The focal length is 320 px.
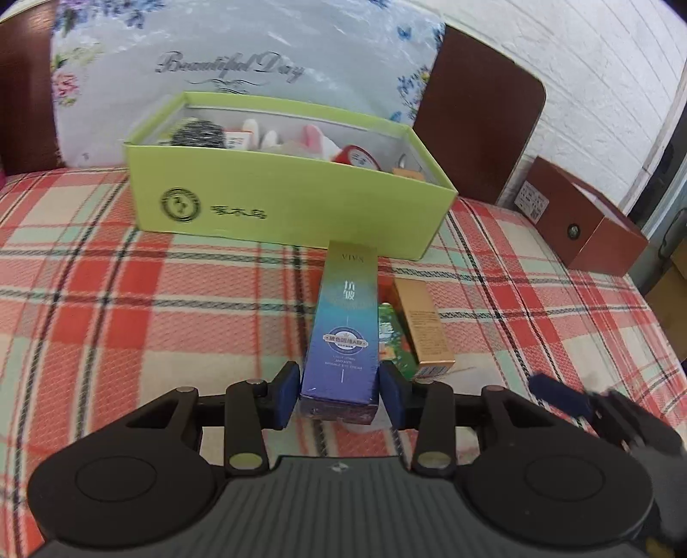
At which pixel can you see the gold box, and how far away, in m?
(425, 326), 0.231 m

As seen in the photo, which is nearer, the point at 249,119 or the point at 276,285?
the point at 276,285

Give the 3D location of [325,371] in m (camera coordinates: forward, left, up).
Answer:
(0.138, 0.006, -0.036)

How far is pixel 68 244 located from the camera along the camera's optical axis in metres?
0.213

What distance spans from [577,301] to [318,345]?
1.359 feet

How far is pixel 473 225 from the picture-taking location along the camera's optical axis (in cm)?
39.8

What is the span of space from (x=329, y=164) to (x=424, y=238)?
118 mm

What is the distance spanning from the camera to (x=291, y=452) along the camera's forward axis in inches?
6.56

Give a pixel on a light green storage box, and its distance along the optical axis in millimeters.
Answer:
(284, 202), 247 millimeters

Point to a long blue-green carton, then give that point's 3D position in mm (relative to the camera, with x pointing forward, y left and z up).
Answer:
(344, 326), at (157, -3, -18)

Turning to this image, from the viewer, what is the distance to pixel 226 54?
0.266 meters

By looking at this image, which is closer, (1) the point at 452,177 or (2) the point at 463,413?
(2) the point at 463,413

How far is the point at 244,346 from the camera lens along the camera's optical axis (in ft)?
0.677

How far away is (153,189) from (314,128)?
19.1 centimetres

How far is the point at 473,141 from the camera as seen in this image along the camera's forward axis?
404mm

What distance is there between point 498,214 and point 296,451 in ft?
1.469

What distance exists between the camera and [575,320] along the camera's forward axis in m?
0.335

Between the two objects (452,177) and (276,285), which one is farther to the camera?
(452,177)

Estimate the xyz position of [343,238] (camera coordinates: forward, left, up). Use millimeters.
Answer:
(283, -4, 46)

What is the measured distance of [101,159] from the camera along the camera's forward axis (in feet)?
1.026
